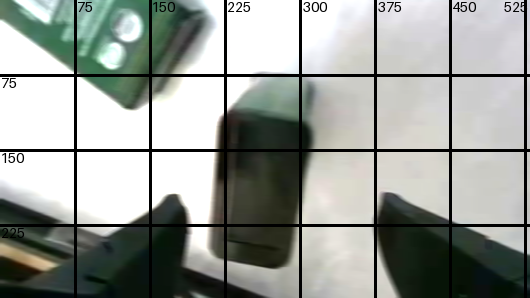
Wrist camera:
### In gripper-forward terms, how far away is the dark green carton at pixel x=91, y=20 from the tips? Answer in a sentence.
The approach-axis offset between the TCP and the dark green carton at pixel x=91, y=20 is 8.3 cm.

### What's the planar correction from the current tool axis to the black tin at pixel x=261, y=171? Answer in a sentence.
The lateral and vertical move bringing the gripper in line with the black tin at pixel x=261, y=171 is 0.5 cm to the left and 0.8 cm up.

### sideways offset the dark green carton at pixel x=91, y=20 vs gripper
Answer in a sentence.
Compared with the fingertips, the dark green carton at pixel x=91, y=20 sits off to the side by 8.4 cm to the left.

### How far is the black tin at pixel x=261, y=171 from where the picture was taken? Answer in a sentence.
The distance from the camera to the black tin at pixel x=261, y=171 is 12.1 cm.

